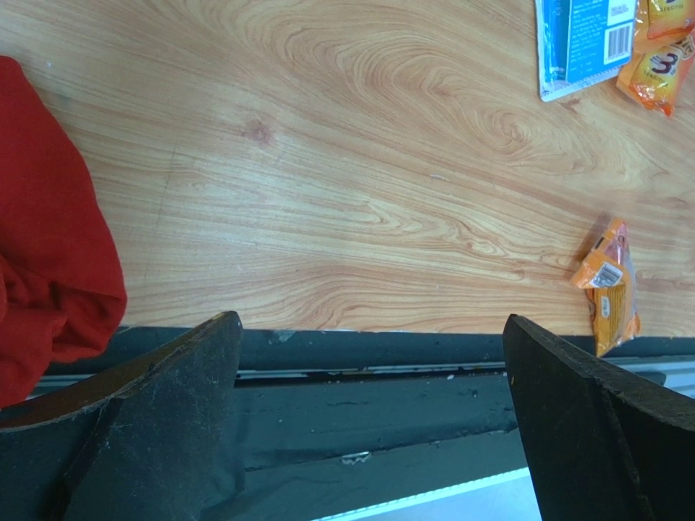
the spot at pixel (61, 225) camera range (cm):
20
the spot at pixel (356, 450) camera range (cm):
36
the spot at pixel (145, 109) camera range (cm):
23
the spot at pixel (596, 487) camera range (cm):
8
the spot at pixel (21, 170) camera range (cm):
19
